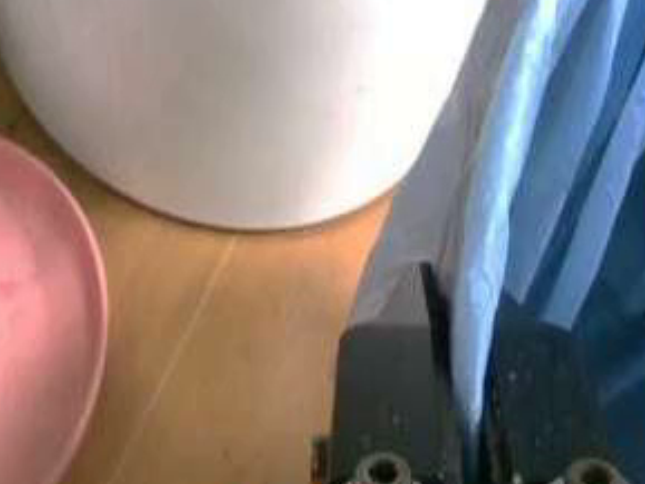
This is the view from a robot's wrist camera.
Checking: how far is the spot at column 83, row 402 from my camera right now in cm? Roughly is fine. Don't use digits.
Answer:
Thirty-nine centimetres.
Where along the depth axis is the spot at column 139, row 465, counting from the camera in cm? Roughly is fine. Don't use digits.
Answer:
Forty centimetres.
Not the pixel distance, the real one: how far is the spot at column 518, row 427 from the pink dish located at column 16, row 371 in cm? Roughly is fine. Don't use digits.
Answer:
Thirty-seven centimetres.
